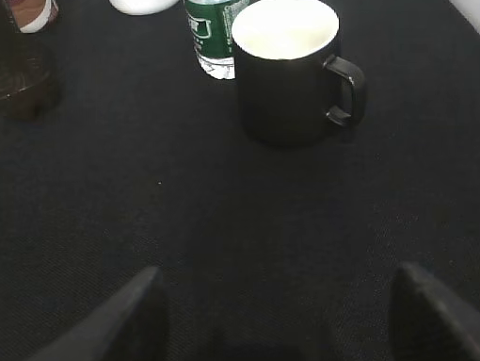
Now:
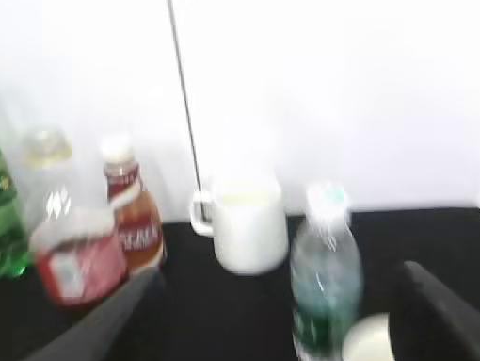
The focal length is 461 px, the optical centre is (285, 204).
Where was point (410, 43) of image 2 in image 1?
out of view
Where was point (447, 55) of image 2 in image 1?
out of view
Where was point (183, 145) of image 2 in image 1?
out of view
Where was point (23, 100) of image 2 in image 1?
out of view
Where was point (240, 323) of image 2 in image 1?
[141, 47]
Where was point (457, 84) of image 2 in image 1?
out of view
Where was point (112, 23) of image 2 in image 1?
out of view
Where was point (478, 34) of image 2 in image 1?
out of view
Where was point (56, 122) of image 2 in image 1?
out of view
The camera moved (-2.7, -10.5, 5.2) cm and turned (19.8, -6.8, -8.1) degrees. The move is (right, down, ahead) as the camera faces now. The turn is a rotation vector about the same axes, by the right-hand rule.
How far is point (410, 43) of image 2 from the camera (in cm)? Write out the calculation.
In image 1: out of view, so can't triangulate
Estimated depth ≈ 52.3 cm
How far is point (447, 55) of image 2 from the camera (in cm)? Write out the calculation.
In image 1: out of view, so can't triangulate
Estimated depth ≈ 53.3 cm
